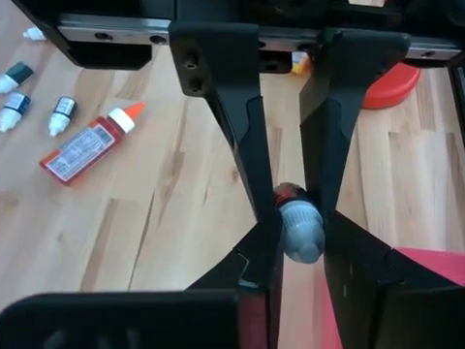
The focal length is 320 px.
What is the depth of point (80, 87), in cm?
38.7
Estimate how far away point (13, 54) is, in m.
0.401
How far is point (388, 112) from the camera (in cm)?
40.7
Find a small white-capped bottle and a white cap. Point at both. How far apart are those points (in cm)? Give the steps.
Small white-capped bottle: pixel (63, 112), depth ≈ 35.2 cm
White cap: pixel (304, 243), depth ≈ 9.9 cm
Gap in the image plane ≈ 26.6 cm
Depth gap = 35.2 - 9.9 = 25.3 cm
Total distance = √(gap in the image plane² + depth gap²) = √(26.6² + 25.3²) = 36.7 cm
